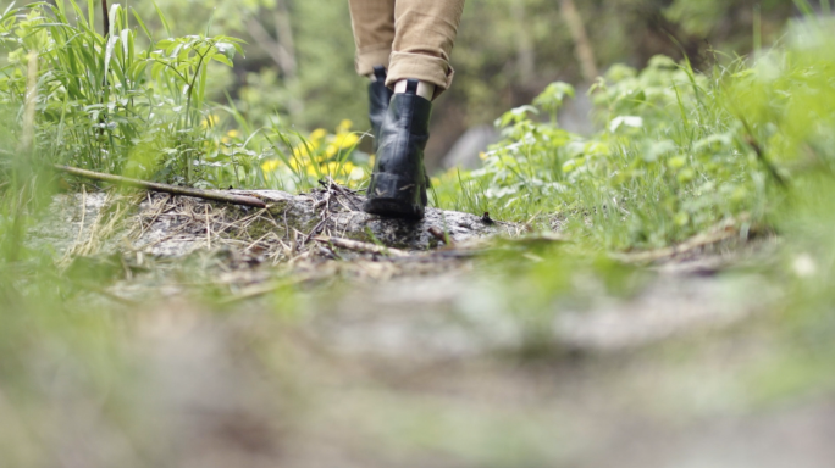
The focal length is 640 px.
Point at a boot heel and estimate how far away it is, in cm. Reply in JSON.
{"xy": [393, 196], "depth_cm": 80.7}
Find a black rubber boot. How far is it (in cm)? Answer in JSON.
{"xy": [401, 159], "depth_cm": 82.5}
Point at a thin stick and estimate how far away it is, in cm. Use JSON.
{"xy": [164, 187], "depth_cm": 81.5}
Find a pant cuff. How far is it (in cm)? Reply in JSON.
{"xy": [420, 70], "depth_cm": 85.1}
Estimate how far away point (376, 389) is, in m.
0.40
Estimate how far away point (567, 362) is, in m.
0.41
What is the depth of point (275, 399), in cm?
39.8
